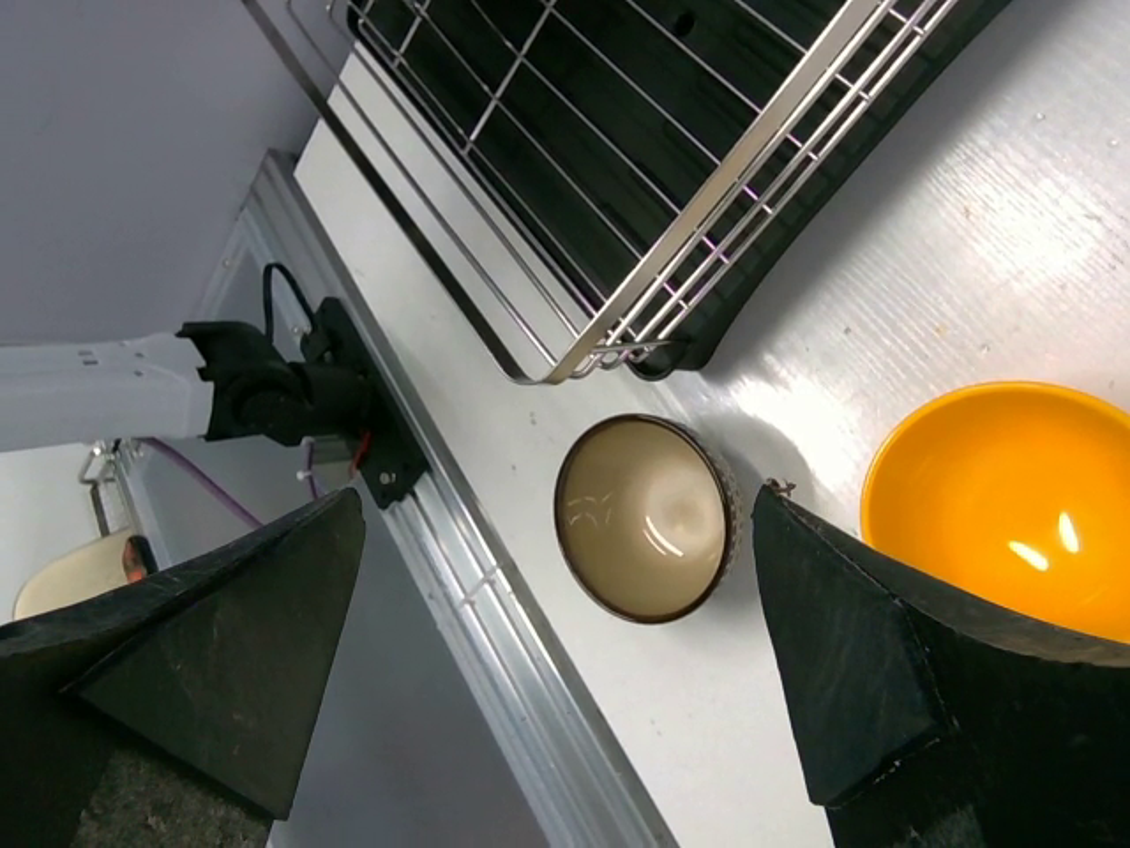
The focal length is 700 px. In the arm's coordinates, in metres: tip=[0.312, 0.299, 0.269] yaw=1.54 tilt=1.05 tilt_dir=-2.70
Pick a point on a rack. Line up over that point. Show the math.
Rack: at (654, 145)
Where the gripper would land: (888, 459)
Gap right in the picture ≈ -0.116 m
Gap up in the picture ≈ 0.176 m
Picture right, in the arm's axes = (cos(yaw), sin(yaw)) = (cos(1.54), sin(1.54)) = (0.031, 1.000)
Picture up, in the arm's axes = (-sin(yaw), cos(yaw)) = (-1.000, 0.031)
Move = gap right × picture right + gap up × picture up = -0.116 × (0.031, 1.000) + 0.176 × (-1.000, 0.031) = (-0.180, -0.111) m
New position = tip + move = (0.312, 0.299) + (-0.180, -0.111) = (0.132, 0.188) m
Distance to move = √((-0.180)² + (-0.111)²) = 0.211 m
Lined up before moving (within 0.02 m)? 0.211 ≥ 0.02, so no
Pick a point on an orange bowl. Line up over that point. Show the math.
Orange bowl: at (998, 490)
Where the gripper would land: (888, 459)
Gap right in the picture ≈ 0.051 m
Gap up in the picture ≈ -0.010 m
Picture right, in the arm's axes = (cos(yaw), sin(yaw)) = (cos(1.54), sin(1.54)) = (0.031, 1.000)
Picture up, in the arm's axes = (-sin(yaw), cos(yaw)) = (-1.000, 0.031)
Move = gap right × picture right + gap up × picture up = 0.051 × (0.031, 1.000) + (-0.010) × (-1.000, 0.031) = (0.012, 0.051) m
New position = tip + move = (0.312, 0.299) + (0.012, 0.051) = (0.324, 0.350) m
Distance to move = √(0.012² + 0.051²) = 0.052 m
Lined up before moving (within 0.02 m)? 0.052 ≥ 0.02, so no
